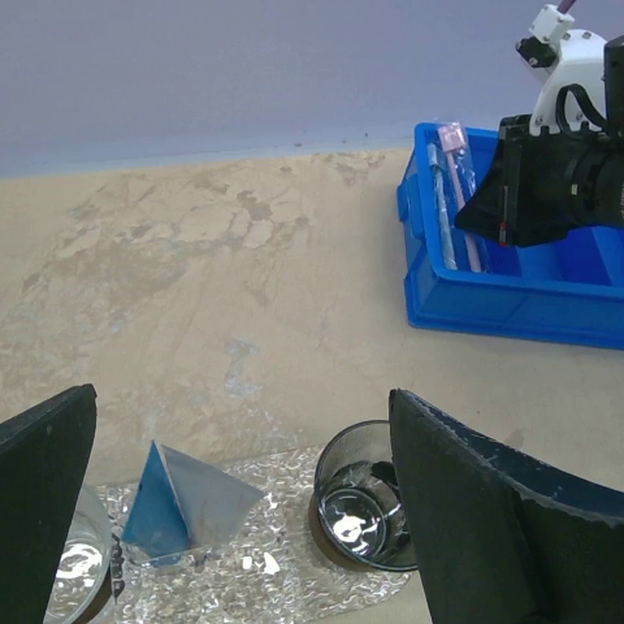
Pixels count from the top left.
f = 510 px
**To center the gripper on the tray at column 273, row 592, go left or right? Use a full sentence.**
Measured against the claw, the tray at column 273, row 592 lies right.

**In the direction the fingers point, how far is the tray at column 273, row 592 ahead of the jaws? Use a full sentence.**
Along the gripper's pointing direction, the tray at column 273, row 592 lies ahead of the fingertips by 0.8 cm.

